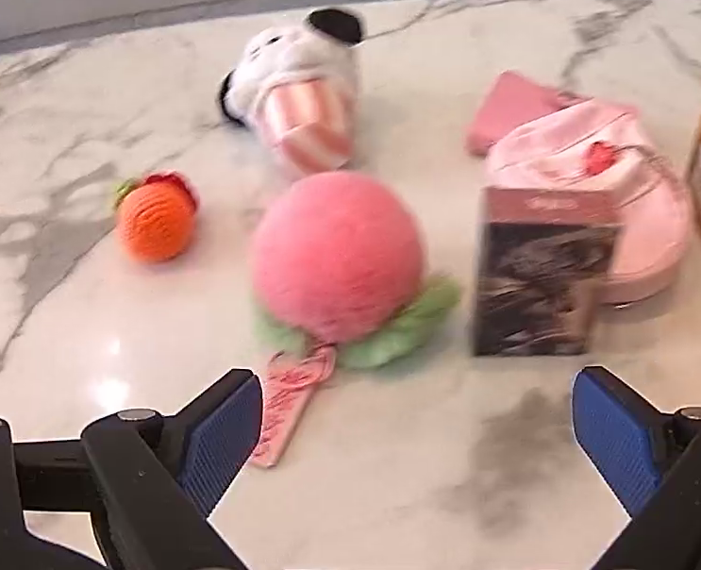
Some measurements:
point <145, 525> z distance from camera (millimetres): 77
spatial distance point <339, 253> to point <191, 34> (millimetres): 377
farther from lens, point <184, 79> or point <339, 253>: point <184, 79>
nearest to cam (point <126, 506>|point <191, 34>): point <126, 506>
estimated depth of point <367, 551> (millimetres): 281
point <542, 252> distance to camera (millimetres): 290
